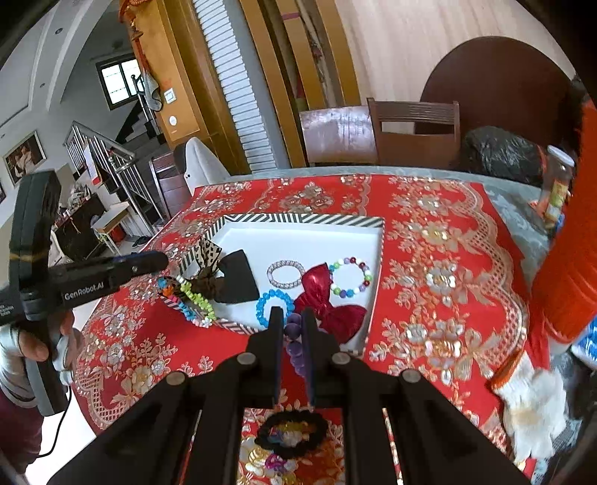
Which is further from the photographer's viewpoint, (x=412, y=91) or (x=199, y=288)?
(x=412, y=91)

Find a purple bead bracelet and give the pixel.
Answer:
[292, 337]

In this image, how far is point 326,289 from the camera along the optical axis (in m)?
0.272

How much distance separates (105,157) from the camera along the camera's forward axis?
6.226 feet

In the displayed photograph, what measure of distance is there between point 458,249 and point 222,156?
1.258m

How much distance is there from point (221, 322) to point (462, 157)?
0.955 m

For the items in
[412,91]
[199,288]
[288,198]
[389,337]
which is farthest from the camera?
[412,91]

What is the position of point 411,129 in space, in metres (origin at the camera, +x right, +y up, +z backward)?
(0.612, 0.626, -0.892)

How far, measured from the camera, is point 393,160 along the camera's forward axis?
2.649 feet

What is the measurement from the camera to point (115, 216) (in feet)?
6.828

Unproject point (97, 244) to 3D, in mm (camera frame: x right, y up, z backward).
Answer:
(-2832, 161, -2521)

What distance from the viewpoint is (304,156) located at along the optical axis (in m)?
1.131

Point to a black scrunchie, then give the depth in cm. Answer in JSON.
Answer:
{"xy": [291, 434], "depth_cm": 18.0}

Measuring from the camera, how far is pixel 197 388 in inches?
2.66

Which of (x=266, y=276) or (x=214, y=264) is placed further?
(x=214, y=264)

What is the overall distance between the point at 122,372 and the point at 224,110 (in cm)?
126.8

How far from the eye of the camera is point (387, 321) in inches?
9.93

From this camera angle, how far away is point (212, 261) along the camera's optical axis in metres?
0.396

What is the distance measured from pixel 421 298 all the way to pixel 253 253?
288 mm
